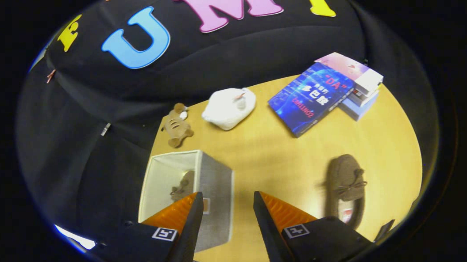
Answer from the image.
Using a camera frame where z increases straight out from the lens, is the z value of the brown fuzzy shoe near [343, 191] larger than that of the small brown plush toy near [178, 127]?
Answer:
no
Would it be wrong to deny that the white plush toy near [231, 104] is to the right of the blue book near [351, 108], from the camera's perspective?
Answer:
no
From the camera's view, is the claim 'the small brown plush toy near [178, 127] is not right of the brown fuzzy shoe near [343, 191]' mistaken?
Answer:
no
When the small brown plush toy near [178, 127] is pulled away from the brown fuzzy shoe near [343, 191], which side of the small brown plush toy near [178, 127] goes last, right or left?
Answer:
right
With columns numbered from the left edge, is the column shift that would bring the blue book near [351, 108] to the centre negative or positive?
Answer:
negative
